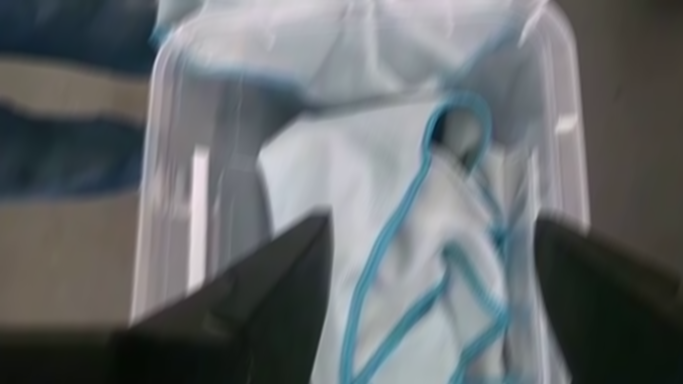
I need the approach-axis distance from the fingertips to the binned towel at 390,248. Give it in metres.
0.119

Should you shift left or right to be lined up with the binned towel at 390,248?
left

